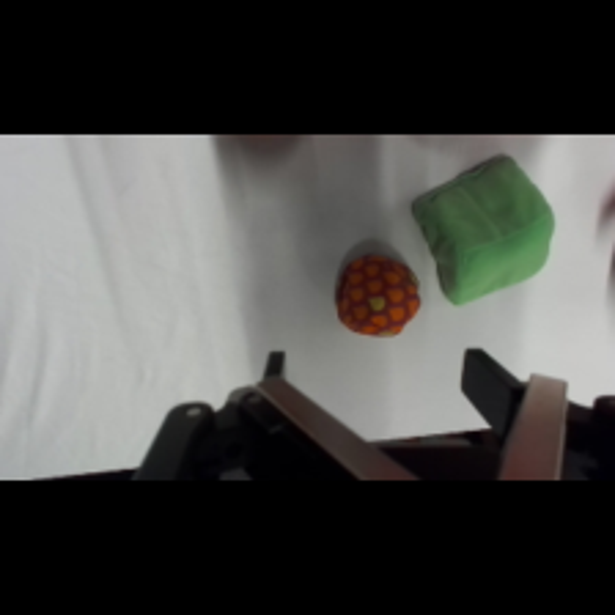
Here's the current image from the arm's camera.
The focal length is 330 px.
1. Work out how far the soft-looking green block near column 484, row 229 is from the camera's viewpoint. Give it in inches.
Depth: 9.7in.
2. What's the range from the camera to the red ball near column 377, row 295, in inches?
It's roughly 9.6in from the lens.
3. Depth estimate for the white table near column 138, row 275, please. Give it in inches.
The depth is 11.4in.
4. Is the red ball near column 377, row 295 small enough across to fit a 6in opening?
yes
